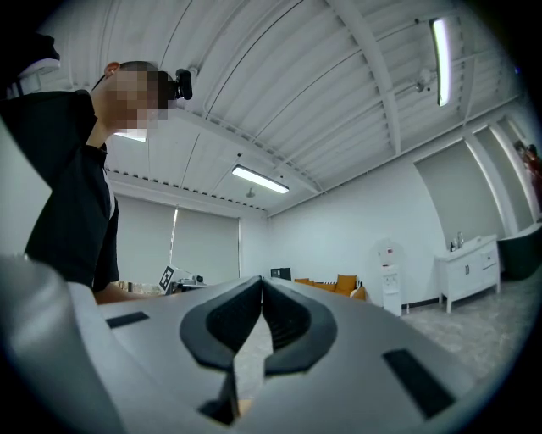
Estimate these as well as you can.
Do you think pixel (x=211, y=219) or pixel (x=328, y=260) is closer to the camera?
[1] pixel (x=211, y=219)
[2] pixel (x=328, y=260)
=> 2
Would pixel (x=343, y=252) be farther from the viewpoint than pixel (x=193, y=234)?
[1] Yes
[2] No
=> 2
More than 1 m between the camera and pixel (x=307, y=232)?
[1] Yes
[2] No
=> 1
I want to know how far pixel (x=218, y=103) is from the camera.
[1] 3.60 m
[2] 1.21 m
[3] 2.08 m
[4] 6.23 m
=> 2
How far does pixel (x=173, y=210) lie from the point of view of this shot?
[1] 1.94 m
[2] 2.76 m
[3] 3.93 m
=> 2
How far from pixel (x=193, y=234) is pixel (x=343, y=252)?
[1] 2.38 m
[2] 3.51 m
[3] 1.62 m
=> 2
